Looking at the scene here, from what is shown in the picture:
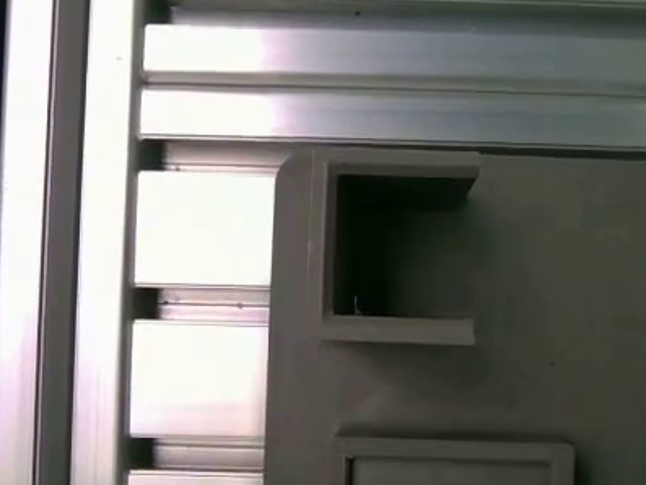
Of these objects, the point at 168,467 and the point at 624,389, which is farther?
the point at 168,467

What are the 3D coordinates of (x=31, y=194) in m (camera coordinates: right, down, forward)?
(-0.077, -0.012, 0.183)

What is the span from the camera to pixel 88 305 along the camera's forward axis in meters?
0.180

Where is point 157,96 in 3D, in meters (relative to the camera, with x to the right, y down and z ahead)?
(-0.045, -0.039, 0.185)

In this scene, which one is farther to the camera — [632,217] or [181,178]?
[181,178]

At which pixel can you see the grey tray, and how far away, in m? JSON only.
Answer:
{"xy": [643, 381], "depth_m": 0.155}

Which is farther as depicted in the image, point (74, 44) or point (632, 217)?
point (74, 44)

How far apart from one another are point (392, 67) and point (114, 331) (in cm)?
10.3

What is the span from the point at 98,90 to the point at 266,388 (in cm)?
9.3

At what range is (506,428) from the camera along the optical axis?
0.517 feet

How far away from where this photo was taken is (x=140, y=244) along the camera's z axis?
18.0 cm

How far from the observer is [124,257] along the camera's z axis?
0.180 metres

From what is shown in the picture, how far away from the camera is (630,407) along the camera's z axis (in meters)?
0.155

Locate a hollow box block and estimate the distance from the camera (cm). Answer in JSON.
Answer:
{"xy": [399, 251], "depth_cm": 16.5}

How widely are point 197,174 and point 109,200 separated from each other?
2.5cm

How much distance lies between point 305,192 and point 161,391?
6.5cm

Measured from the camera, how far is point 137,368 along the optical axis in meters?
0.177

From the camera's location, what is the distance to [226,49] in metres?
0.184

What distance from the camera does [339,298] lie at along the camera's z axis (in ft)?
0.442
